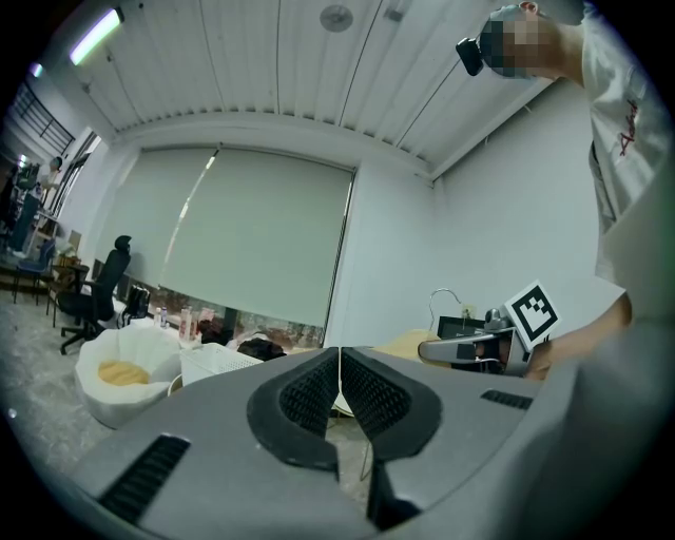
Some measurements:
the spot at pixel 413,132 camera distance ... 138 cm.
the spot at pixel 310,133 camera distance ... 141 cm.
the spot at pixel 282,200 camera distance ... 152 cm.
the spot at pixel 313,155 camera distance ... 166 cm.
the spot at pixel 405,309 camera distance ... 142 cm.
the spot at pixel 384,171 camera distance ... 164 cm.
